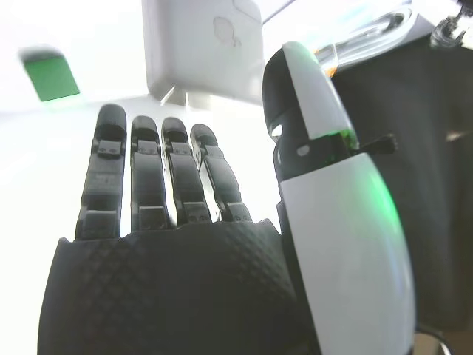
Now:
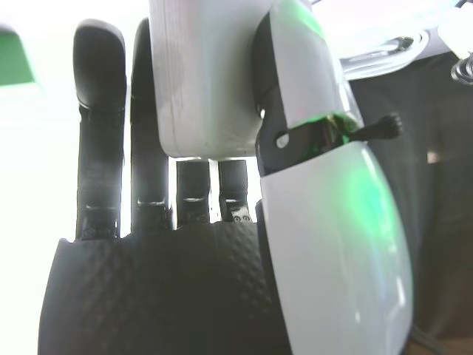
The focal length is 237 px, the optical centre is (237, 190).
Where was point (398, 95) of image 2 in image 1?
[407, 75]
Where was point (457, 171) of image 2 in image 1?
out of view
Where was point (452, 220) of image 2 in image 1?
out of view
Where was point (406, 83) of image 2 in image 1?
[413, 63]
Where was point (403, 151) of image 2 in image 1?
[419, 130]
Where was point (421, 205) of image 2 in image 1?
[445, 184]
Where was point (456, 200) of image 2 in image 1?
out of view
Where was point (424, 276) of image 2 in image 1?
[458, 256]
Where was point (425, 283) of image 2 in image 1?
[460, 264]
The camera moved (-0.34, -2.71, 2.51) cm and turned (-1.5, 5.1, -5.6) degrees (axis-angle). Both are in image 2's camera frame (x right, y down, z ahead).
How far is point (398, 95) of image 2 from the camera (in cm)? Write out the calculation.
Same point in image 1: (407, 75)
Lens distortion: too large to triangulate
Depth ≈ 63.0 cm
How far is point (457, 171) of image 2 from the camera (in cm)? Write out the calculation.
Same point in image 1: out of view, so can't triangulate
Depth ≈ 61.6 cm
